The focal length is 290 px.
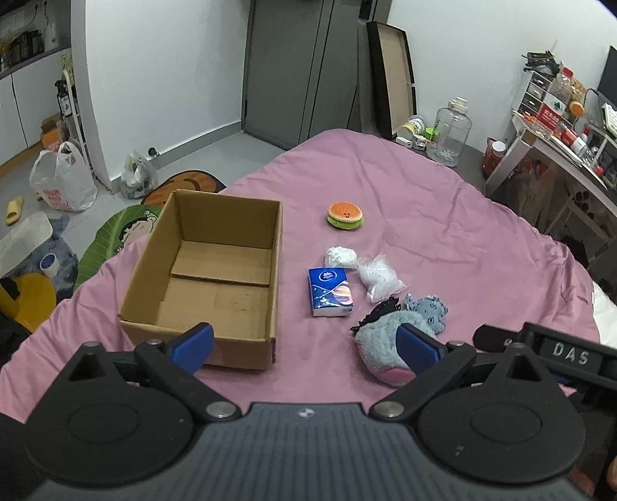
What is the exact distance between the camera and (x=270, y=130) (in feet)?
5.14

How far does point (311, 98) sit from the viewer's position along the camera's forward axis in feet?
4.25

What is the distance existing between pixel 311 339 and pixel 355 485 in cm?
31.0

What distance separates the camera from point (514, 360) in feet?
0.24

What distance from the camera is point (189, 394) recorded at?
0.208ft

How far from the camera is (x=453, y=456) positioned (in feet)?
0.13

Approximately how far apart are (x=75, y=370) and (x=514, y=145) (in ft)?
2.88

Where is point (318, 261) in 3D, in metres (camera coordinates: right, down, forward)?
(0.020, 0.007, 0.427)

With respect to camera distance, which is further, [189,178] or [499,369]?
[189,178]

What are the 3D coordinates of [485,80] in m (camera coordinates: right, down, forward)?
(0.695, -0.680, 0.787)

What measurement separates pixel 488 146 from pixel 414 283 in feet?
2.44

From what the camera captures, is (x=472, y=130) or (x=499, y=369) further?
(x=472, y=130)

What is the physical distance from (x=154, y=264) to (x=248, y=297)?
0.13 metres

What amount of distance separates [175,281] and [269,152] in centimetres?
133.2

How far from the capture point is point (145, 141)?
1.15 metres

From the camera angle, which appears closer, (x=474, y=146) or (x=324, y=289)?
(x=324, y=289)

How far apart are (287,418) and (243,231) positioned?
0.36 meters

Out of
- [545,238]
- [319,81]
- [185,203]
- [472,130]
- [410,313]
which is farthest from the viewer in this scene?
[319,81]

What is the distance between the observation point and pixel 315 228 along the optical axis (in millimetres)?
474

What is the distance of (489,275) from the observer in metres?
0.44

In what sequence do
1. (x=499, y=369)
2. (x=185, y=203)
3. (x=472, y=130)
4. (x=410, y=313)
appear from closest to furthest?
(x=499, y=369)
(x=410, y=313)
(x=185, y=203)
(x=472, y=130)

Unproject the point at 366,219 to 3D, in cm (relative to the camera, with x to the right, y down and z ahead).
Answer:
(10.9, -6.6, 49.8)

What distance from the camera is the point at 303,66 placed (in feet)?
3.94
